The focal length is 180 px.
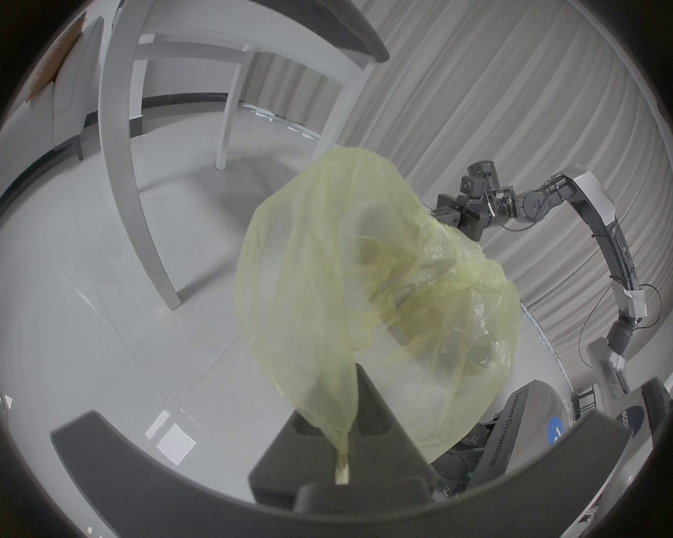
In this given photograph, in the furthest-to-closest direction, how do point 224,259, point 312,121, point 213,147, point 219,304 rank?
point 312,121 > point 213,147 > point 224,259 > point 219,304

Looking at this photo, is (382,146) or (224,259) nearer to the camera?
(224,259)

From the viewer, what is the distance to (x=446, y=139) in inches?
35.37

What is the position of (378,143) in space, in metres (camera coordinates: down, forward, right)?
(-0.899, 1.117, 0.303)

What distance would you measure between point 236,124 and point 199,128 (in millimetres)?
271

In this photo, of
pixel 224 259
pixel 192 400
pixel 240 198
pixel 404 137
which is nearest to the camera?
pixel 192 400

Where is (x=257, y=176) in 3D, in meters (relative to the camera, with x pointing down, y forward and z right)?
(-0.330, 0.570, -0.278)

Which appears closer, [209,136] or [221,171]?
[221,171]

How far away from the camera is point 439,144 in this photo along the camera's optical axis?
0.94 meters

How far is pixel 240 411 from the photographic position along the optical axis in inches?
7.95

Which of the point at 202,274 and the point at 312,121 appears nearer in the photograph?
the point at 202,274

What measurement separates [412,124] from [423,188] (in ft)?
1.48

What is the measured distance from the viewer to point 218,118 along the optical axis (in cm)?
81.1

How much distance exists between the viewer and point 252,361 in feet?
0.84

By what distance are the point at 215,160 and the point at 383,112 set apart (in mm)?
1115

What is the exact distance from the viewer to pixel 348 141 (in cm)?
119.9

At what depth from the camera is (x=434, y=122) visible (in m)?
0.88

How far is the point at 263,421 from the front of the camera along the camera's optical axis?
0.21 metres

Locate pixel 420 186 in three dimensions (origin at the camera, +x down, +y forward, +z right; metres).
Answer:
(-0.588, 1.154, 0.599)

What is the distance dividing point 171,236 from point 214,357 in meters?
0.28

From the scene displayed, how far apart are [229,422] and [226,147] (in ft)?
2.31

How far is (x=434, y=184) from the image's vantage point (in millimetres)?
1096

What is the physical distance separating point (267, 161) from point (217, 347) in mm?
728
